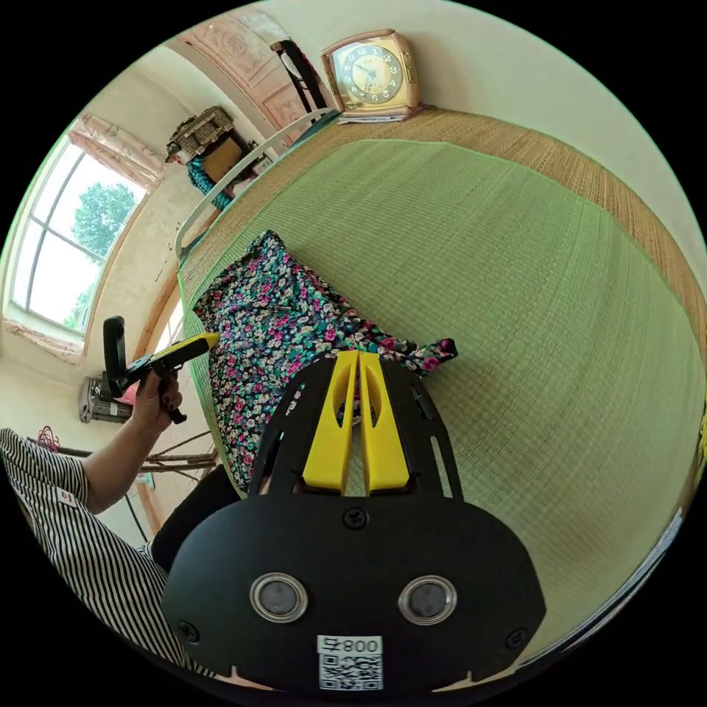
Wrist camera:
camera range to the spot at (442, 182) - 25.8 cm.
distance camera to the spot at (501, 358) - 19.1 cm.
lens-to-spot at (315, 305) distance - 25.5 cm.
distance between the spot at (358, 476) and the spot at (408, 284) - 23.7 cm.
